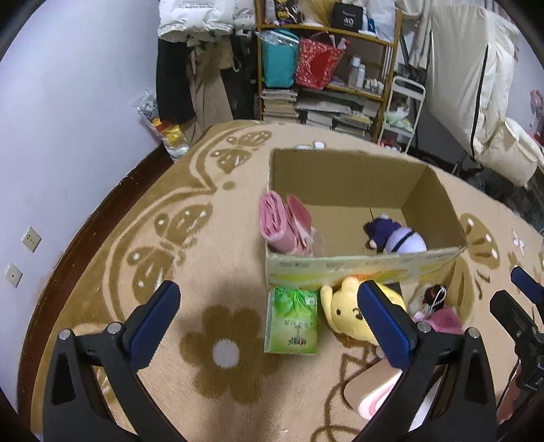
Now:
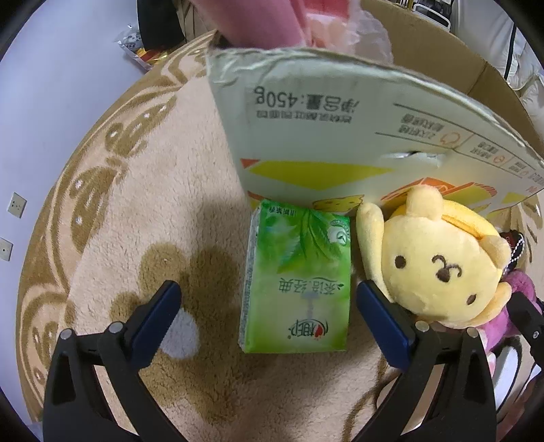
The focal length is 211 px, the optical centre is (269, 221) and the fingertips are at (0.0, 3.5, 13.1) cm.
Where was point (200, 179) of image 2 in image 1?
[237, 270]
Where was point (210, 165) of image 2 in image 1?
[242, 262]
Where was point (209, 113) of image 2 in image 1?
[238, 225]
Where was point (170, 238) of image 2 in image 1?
[221, 303]
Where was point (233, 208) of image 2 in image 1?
[256, 287]
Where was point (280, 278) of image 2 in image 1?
[284, 319]
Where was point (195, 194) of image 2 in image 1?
[235, 280]
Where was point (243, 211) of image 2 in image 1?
[262, 289]
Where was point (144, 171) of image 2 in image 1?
[198, 260]
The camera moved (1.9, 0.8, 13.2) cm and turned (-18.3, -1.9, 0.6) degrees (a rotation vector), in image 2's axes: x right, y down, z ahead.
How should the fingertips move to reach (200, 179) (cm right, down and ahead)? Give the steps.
Same point in image 1: (237, 270)
Lens distortion: small
Corrected for the turn = (237, 270) rotated by (18.3, 1.9, -0.6) degrees = (245, 202)
Shift in x = 245 − 200 = 45 px
Pixels from centre = 245 − 269 = -24 px
Depth = (focal length × move right − pixels from centre × move ahead) / shift = (211 × 1.9 − (-24) × 13.2) / 45 = (400.9 − (-316.8)) / 45 = 717.7 / 45 = 15.9 cm
Right of the camera ≈ -5.5 cm
Down from the camera ≈ -3.4 cm
Offset = (right, down, depth) − fingertips = (-5.5, -3.4, 15.9) − (0.0, 3.5, 13.1) = (-5.5, -6.9, 2.8) cm
Between the fingers? no
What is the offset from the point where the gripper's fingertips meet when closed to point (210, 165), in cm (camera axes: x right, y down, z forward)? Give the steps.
Same point in image 1: (242, 262)
Lens distortion: too large to triangulate
Depth by eye ≈ 15.5 cm
Right of the camera ≈ -4.6 cm
Down from the camera ≈ -4.4 cm
Offset = (right, down, depth) − fingertips = (-4.6, -4.4, 15.5) − (0.0, 3.5, 13.1) = (-4.6, -7.9, 2.4) cm
Between the fingers? no
